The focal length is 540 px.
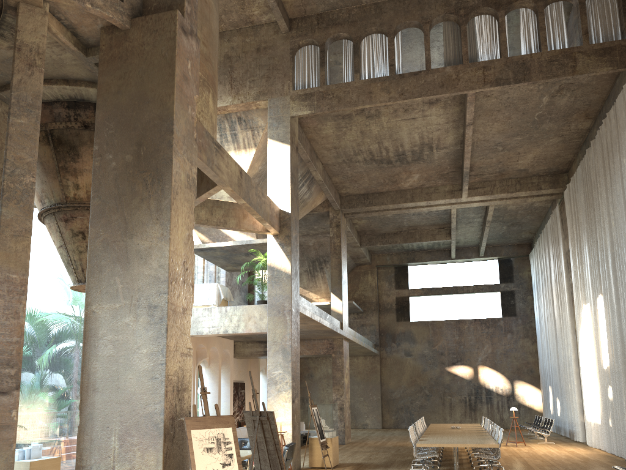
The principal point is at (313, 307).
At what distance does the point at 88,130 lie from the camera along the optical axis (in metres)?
8.56

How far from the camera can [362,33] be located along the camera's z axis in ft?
44.7

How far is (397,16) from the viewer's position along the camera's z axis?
13.4 metres

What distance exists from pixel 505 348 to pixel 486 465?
16445mm

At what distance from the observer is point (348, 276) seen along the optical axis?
29743 mm

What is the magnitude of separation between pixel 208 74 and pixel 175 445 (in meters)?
6.87

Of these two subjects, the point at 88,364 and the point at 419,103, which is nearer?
the point at 88,364

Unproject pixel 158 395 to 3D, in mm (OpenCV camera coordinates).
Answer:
(-1694, 964, 5897)

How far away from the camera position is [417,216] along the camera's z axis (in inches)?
919

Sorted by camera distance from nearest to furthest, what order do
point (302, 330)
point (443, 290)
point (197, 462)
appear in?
point (197, 462), point (302, 330), point (443, 290)

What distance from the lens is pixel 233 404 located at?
2081 centimetres

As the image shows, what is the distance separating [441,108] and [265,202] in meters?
5.90

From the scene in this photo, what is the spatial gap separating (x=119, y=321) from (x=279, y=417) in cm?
699

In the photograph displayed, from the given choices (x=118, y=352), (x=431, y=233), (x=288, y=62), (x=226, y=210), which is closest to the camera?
(x=118, y=352)

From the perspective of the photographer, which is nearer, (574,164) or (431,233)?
(574,164)

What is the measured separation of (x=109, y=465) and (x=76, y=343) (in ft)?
154

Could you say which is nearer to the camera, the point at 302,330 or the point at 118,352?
the point at 118,352

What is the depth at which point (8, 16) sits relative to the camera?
21.4 feet

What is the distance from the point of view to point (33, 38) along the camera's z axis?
20.7 feet

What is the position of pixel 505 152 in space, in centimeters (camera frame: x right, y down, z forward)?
(615, -497, 1717)

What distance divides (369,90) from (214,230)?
618 centimetres

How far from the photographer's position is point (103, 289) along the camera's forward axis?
6284mm

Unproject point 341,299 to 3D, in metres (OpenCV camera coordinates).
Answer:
(1.07, -0.31, 20.19)
